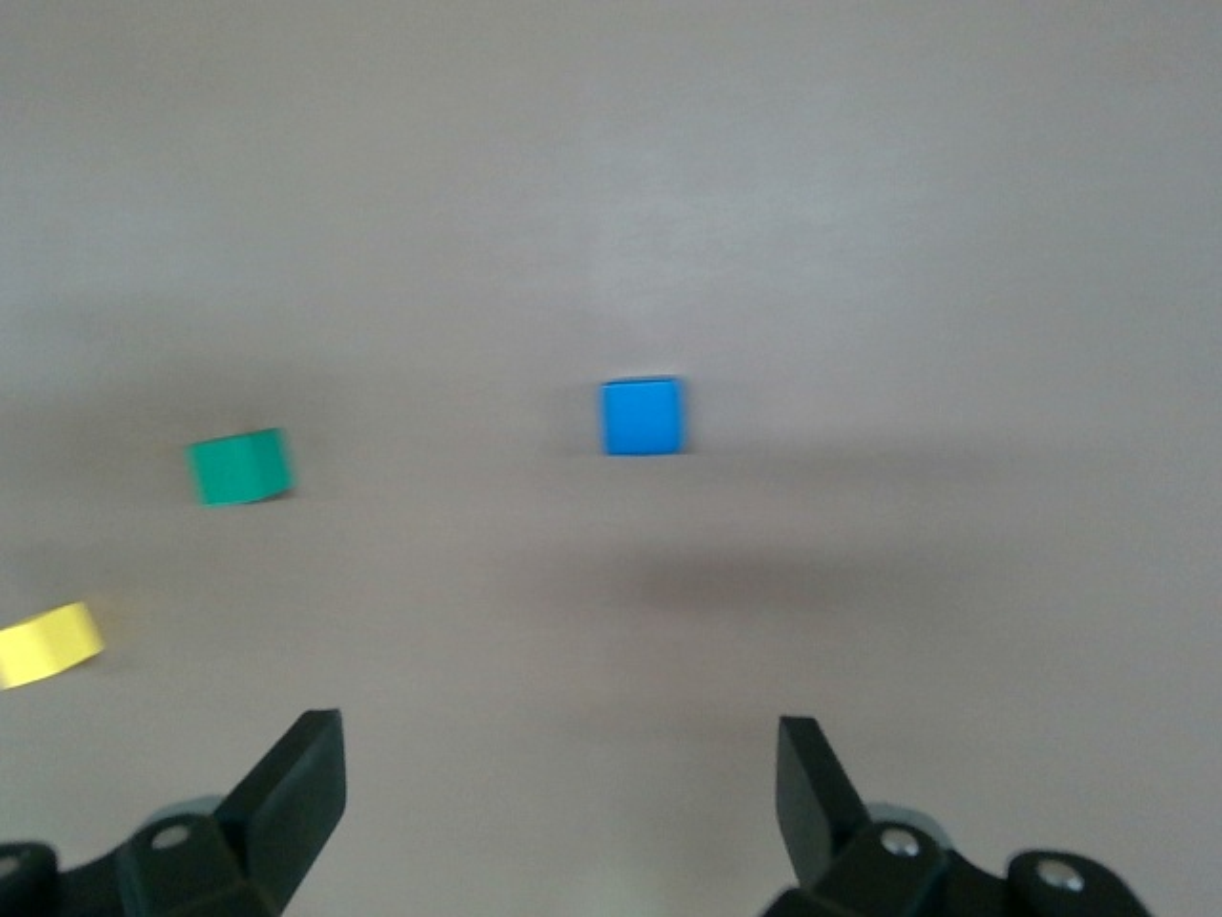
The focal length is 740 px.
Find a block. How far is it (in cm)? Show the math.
Location: (642, 409)
Edge pixels: (604, 418), (682, 414)
Apparent span = √((682 − 604)² + (418 − 414)²) = 78 px
True span ≈ 5.2 cm
Depth = focal length × true span ÷ apparent span = 740 × 5.2 ÷ 78 = 49.3 cm
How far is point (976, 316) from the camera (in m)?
0.49
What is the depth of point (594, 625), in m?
0.58
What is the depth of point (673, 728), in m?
0.58
